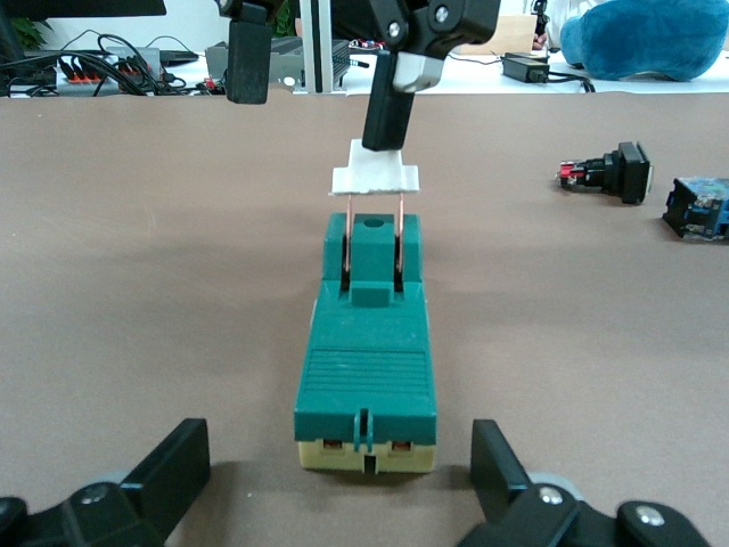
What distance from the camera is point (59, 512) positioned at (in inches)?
4.12

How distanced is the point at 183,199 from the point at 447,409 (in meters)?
0.26

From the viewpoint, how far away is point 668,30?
0.73 m

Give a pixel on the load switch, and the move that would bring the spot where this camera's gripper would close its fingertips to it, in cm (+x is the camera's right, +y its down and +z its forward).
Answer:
[365, 353], offset (0.9, -3.7, -1.5)

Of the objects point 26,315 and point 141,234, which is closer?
point 26,315

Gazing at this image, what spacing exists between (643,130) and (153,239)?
0.53 meters

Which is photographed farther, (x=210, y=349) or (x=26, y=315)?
(x=26, y=315)

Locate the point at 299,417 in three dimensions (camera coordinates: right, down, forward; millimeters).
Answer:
(-20, 41, 131)

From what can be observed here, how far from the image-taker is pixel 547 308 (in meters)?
0.22

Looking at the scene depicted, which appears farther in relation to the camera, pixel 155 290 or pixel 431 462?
pixel 155 290

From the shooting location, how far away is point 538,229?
0.29 meters

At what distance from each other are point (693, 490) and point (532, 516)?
0.265 feet

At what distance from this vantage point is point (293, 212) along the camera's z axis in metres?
0.32

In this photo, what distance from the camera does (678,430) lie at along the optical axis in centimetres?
15.9

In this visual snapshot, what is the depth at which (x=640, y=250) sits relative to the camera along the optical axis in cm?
27.1

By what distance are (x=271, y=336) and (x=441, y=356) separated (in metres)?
0.08

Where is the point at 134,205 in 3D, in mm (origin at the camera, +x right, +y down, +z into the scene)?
(-174, -54, 328)

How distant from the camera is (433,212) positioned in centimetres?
31.6
